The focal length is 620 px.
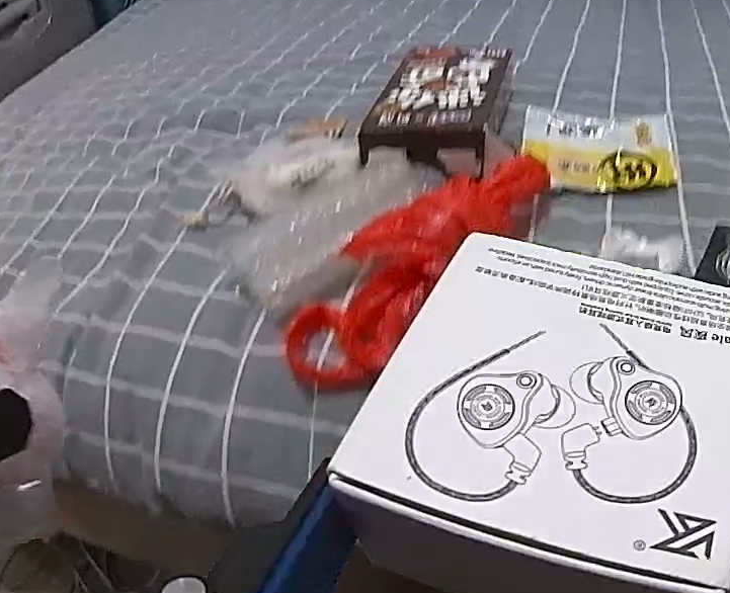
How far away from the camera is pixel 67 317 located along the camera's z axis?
0.414 meters

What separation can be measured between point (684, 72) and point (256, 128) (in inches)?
16.46

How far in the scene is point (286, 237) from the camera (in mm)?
369

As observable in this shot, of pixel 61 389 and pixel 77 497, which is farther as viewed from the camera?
pixel 77 497

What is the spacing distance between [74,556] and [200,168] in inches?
27.18

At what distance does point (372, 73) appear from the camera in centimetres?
61.6

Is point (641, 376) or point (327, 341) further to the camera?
point (327, 341)

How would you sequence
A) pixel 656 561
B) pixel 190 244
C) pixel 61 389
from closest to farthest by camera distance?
pixel 656 561, pixel 61 389, pixel 190 244

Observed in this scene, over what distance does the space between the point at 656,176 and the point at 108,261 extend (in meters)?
0.408

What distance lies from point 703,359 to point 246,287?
12.21 inches

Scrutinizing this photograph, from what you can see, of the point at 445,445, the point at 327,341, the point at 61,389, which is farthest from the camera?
the point at 61,389

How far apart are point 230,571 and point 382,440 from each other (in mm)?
36

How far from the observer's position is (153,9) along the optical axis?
1.089 metres

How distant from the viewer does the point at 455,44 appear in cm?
66.1

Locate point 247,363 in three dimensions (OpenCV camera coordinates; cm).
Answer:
(-6.6, 3.6, 34.2)

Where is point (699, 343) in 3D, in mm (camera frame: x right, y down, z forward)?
(64, 9, 108)

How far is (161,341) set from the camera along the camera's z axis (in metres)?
0.368

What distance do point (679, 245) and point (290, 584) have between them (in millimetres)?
335

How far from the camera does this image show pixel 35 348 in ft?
0.653

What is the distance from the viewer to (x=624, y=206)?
1.252 ft

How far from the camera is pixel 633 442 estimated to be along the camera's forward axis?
3.78 inches

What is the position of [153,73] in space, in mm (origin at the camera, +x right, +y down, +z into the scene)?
(-304, -294, 782)
